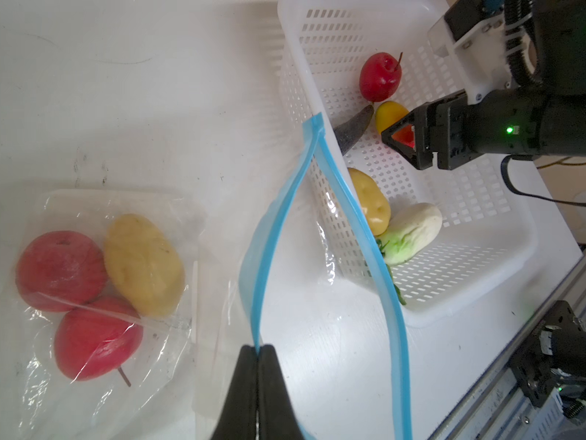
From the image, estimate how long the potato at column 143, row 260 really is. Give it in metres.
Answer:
It's 0.092 metres long.
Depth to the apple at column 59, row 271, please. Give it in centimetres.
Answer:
That's 19.7 centimetres.
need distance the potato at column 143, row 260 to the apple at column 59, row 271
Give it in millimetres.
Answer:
I'd say 62 millimetres.
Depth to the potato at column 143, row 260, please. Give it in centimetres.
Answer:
About 21.3 centimetres.
